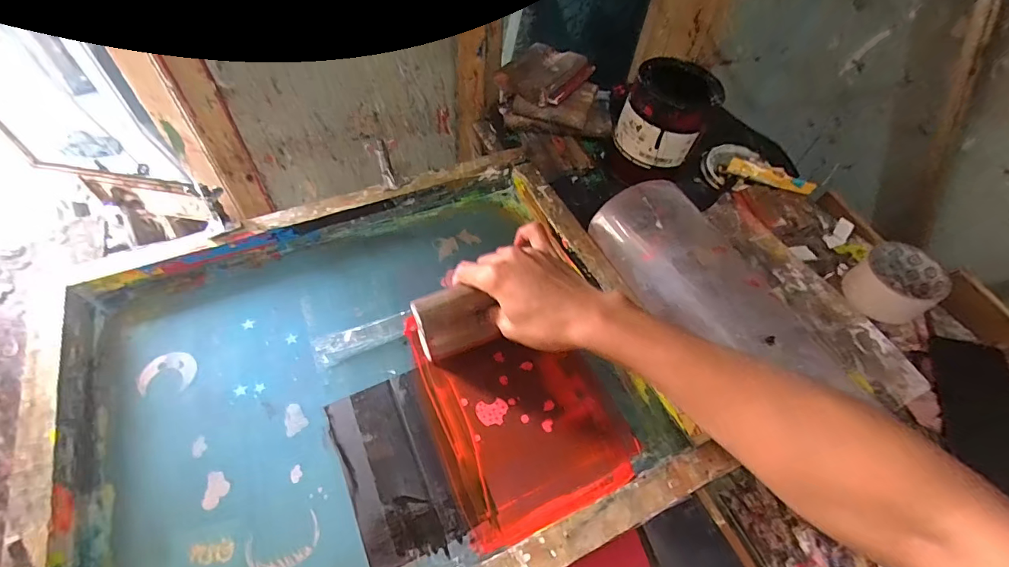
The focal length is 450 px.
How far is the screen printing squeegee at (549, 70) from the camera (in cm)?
63.1
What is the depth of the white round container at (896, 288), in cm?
51.6
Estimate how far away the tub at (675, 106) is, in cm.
58.4
